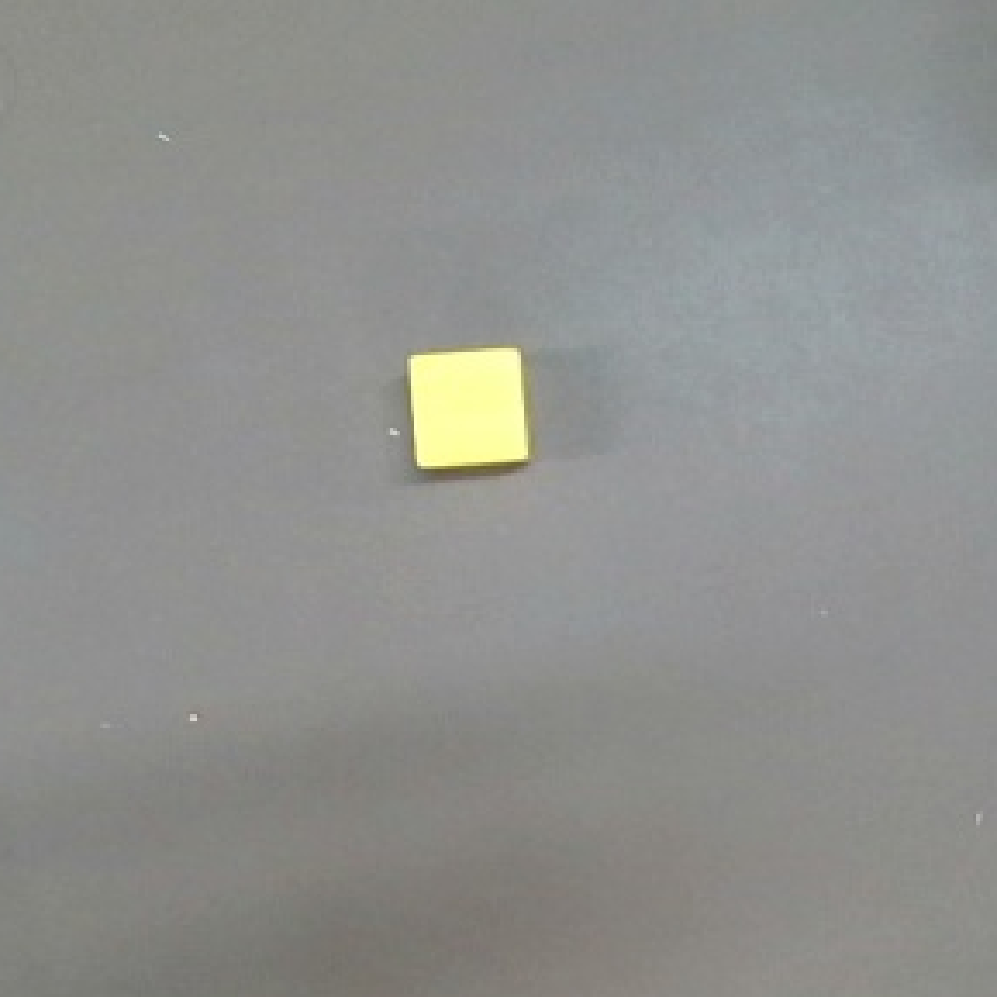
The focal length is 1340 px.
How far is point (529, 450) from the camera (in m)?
0.601
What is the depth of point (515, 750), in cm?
65.6
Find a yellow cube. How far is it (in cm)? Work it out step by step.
Pixel: (467, 398)
Edge pixels: (464, 354), (473, 467)
Size in pixels = √((473 − 464)² + (467 − 354)²) = 113 px
True size ≈ 5.0 cm
Depth = focal length × true size ÷ size in pixels = 1340 × 5.0 ÷ 113 = 59.3 cm
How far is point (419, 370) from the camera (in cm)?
59.5
